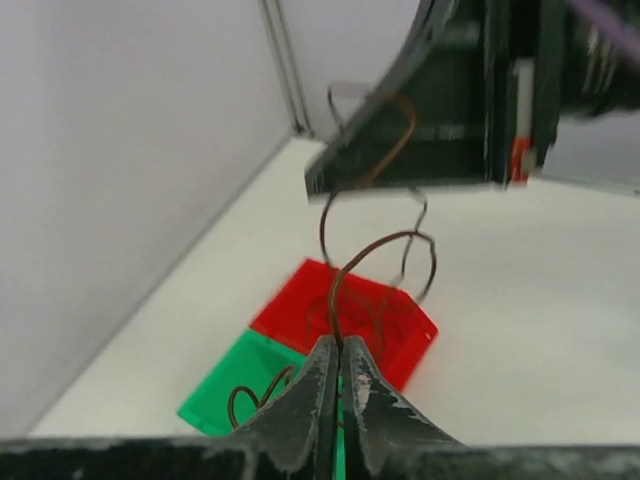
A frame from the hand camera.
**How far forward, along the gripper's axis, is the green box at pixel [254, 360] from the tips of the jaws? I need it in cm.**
approx. 21.8 cm

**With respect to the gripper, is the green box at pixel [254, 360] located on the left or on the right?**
left

